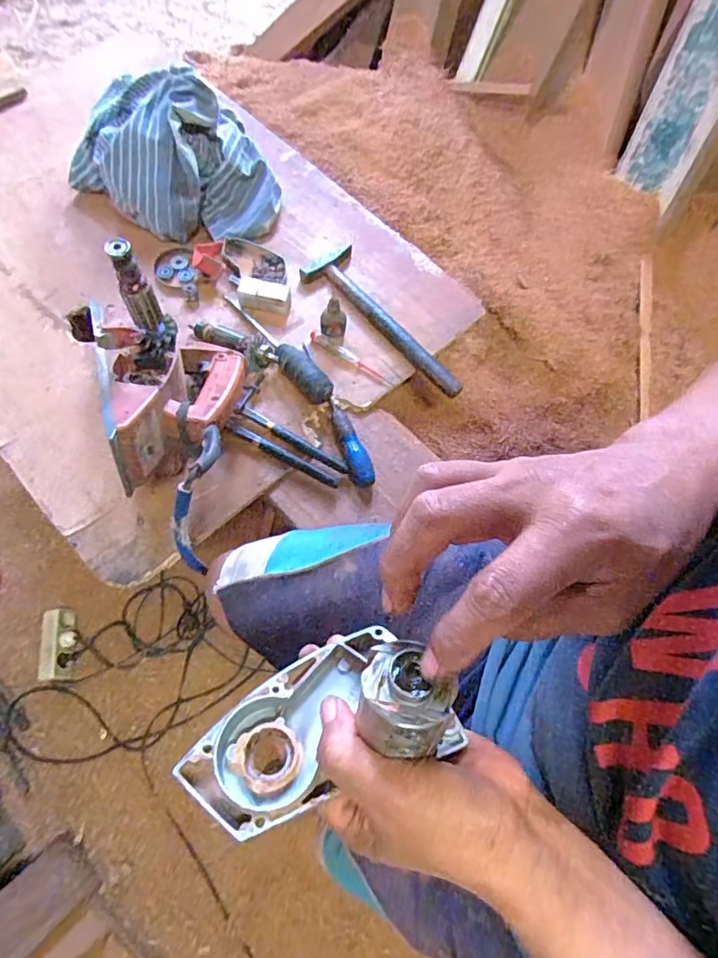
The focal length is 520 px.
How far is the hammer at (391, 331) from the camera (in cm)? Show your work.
Edges: (306, 266), (461, 387)
True size across the line of sight ≈ 27.5 cm
Apparent size = sqrt((461 - 306)^2 + (387 - 266)^2) = 197 px
Distance = focal length * true size / apparent size = 520 * 27.5 / 197 = 72.6 cm
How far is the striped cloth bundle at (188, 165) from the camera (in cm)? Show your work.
Edges: (68, 183), (279, 184)
True size across the line of sight ≈ 30.1 cm
Apparent size = sqrt((279 - 68)^2 + (184 - 183)^2) = 211 px
Distance = focal length * true size / apparent size = 520 * 30.1 / 211 = 74.2 cm
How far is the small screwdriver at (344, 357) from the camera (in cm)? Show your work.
Edges: (309, 336), (388, 383)
True size across the line of sight ≈ 12.4 cm
Apparent size = sqrt((388 - 309)^2 + (383 - 336)^2) = 92 px
Distance = focal length * true size / apparent size = 520 * 12.4 / 92 = 70.1 cm
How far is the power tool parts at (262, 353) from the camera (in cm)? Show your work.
Edges: (197, 322), (331, 397)
True size across the line of sight ≈ 20.2 cm
Apparent size = sqrt((331 - 197)^2 + (397 - 322)^2) = 154 px
Distance = focal length * true size / apparent size = 520 * 20.2 / 154 = 68.2 cm
